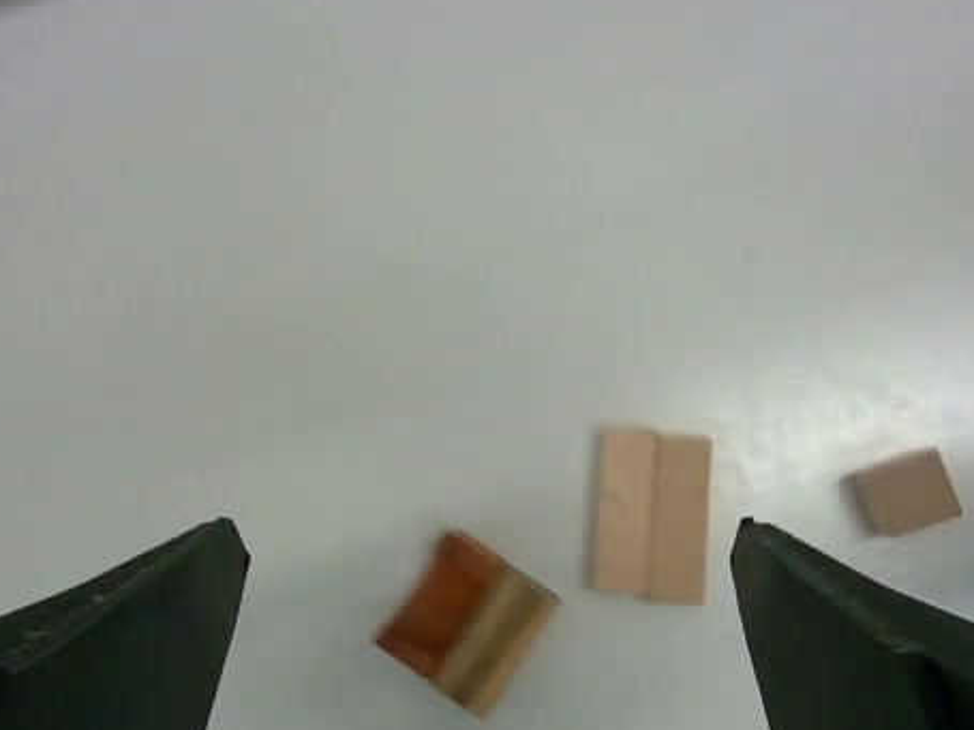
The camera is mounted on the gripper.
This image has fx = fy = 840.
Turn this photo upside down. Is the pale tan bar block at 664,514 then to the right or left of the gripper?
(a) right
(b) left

(b)

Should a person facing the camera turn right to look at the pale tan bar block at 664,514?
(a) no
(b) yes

(a)

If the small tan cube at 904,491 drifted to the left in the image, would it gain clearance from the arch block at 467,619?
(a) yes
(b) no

(b)

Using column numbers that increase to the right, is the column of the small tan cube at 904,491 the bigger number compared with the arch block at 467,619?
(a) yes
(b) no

(a)

